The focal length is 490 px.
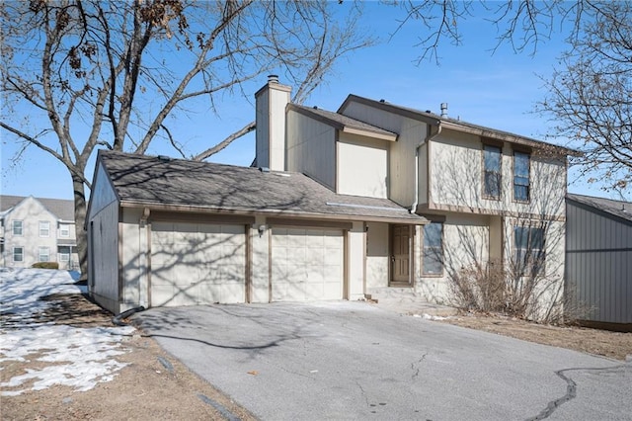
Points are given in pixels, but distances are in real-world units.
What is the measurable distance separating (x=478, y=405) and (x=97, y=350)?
5422 millimetres

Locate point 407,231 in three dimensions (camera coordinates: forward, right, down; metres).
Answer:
(16.02, 2.98, 0.69)

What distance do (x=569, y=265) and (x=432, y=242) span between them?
22.1ft

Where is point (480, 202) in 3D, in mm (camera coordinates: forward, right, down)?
(16750, 5602, -286)

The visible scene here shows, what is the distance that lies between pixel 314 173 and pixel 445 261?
544 cm

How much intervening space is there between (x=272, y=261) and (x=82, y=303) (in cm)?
573

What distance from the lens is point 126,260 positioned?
36.6ft

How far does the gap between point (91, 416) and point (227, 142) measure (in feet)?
69.7

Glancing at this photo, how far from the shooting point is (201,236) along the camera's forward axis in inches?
485

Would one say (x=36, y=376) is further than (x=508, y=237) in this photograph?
No

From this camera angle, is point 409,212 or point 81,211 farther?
point 81,211

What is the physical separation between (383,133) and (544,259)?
805cm

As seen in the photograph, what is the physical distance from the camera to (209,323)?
985cm

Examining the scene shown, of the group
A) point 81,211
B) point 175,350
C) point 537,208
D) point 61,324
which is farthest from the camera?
point 81,211

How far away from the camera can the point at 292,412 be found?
16.0 ft

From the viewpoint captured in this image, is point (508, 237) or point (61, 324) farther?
point (508, 237)

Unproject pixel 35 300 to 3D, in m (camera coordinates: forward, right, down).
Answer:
(14.55, -8.31, 2.67)

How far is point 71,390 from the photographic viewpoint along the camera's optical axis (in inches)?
211

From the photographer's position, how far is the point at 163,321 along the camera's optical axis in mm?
9852

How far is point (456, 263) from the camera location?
55.6 feet

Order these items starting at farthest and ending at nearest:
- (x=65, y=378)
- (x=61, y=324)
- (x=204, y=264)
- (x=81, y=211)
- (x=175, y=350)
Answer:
(x=81, y=211), (x=204, y=264), (x=61, y=324), (x=175, y=350), (x=65, y=378)

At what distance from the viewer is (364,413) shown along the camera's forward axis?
486cm

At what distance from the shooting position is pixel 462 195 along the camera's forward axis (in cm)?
1627
